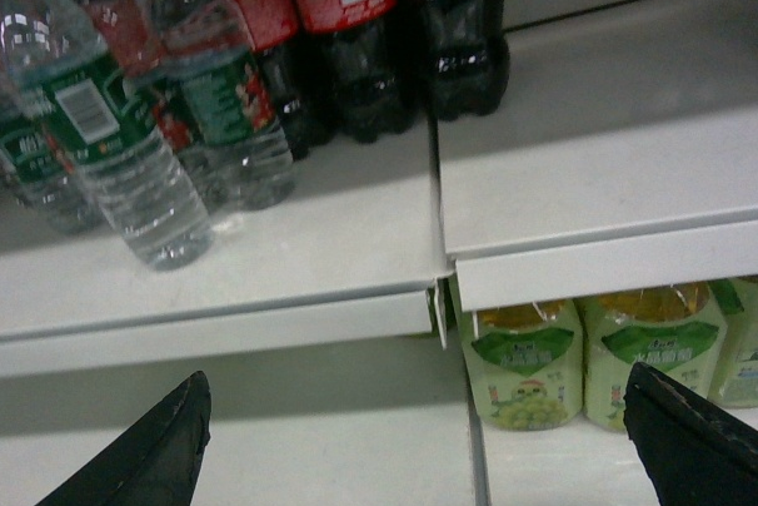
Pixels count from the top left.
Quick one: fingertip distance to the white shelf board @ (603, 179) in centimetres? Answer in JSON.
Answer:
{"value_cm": 27.2}
